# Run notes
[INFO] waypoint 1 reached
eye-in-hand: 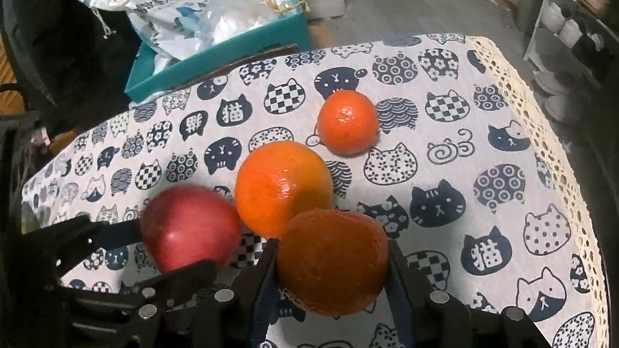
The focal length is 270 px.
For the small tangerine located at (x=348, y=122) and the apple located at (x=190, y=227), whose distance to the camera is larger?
the small tangerine
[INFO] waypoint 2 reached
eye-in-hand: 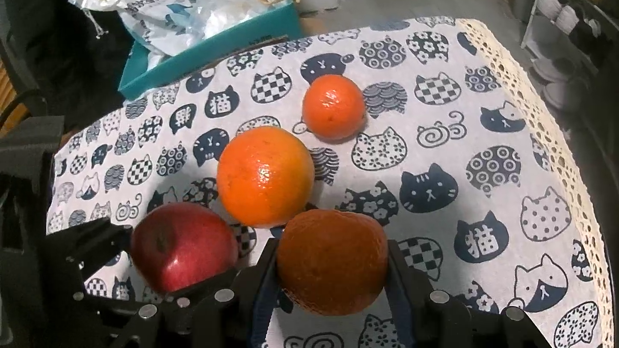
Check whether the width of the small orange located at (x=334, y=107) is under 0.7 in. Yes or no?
no
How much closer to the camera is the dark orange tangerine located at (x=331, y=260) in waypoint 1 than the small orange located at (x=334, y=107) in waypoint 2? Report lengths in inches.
3.4 in
